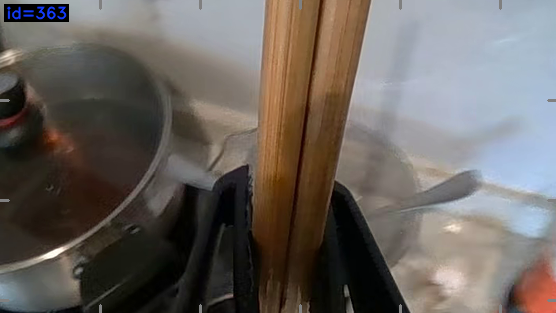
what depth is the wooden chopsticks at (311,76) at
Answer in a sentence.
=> From the viewpoint of this photo, the wooden chopsticks at (311,76) is 8.9 centimetres away.
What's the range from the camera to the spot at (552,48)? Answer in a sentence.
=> The distance from the camera to the spot at (552,48) is 38.0 centimetres.
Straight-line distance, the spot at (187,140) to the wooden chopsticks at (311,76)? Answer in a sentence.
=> Taking depth into account, the spot at (187,140) and the wooden chopsticks at (311,76) are 50.1 centimetres apart.
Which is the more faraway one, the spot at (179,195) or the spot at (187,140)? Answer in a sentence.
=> Between the spot at (179,195) and the spot at (187,140), the greater distance from the camera belongs to the spot at (187,140).
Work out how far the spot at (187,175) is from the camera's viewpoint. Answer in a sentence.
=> The spot at (187,175) has a depth from the camera of 52.2 centimetres.
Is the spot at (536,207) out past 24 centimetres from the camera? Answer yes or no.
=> yes
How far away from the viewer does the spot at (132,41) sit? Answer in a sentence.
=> From the viewpoint of this photo, the spot at (132,41) is 54.1 centimetres away.
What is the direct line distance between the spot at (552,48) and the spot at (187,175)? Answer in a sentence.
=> The distance separating the spot at (552,48) and the spot at (187,175) is roughly 32.9 centimetres.
